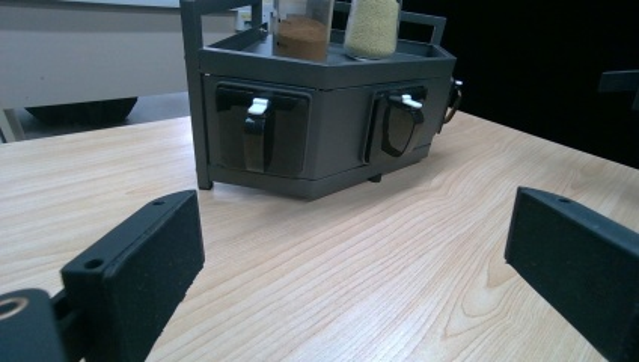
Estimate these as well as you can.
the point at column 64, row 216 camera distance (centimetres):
30.5
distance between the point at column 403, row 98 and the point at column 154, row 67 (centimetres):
139.1
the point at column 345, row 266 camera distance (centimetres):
28.3
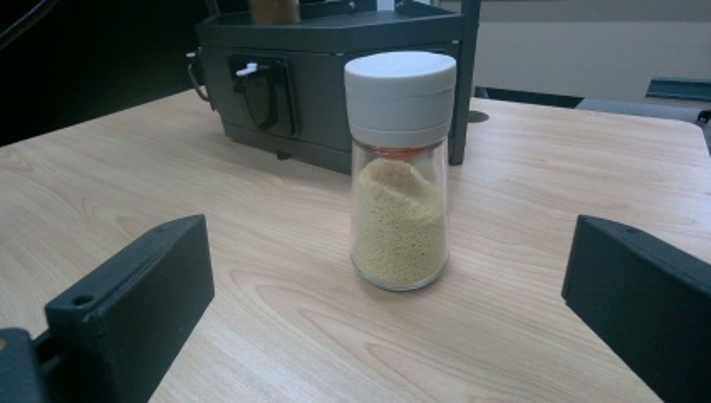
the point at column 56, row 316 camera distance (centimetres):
5.5
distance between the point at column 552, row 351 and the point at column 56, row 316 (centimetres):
22.2
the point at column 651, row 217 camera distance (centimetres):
29.8
